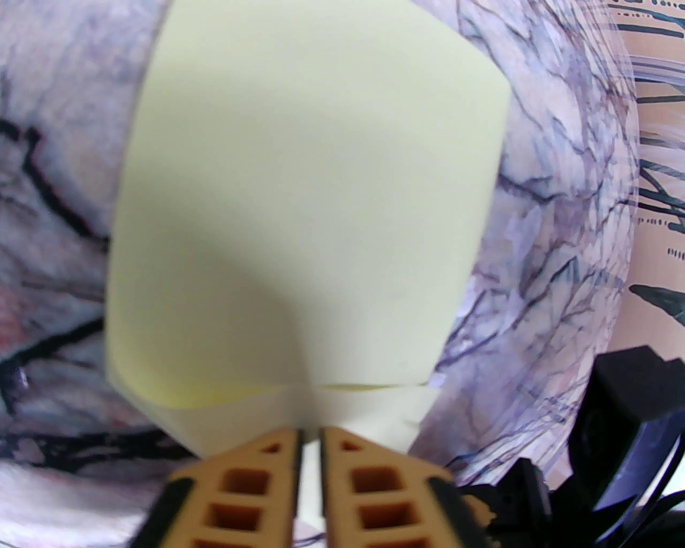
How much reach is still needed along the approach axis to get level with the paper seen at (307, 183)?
0.013 m
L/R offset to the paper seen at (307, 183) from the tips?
Right by 0.005 m
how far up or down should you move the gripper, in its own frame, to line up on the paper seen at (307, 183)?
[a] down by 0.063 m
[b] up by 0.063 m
[b] up by 0.063 m
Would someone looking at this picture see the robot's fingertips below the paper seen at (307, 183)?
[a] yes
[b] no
[a] yes
